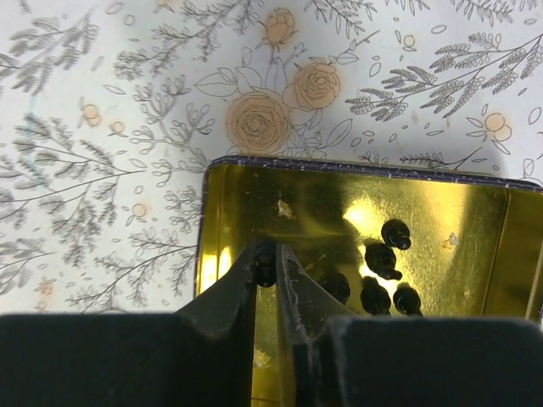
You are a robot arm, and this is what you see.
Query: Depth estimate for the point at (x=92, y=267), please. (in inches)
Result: 10.0 inches
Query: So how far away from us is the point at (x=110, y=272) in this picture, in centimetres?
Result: 25.2 centimetres
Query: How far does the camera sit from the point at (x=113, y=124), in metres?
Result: 0.232 metres
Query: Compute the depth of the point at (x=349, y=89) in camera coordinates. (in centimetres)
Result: 21.4 centimetres
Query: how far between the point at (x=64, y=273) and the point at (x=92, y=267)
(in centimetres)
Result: 2.2 centimetres
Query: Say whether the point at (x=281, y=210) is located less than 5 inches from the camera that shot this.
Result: Nope
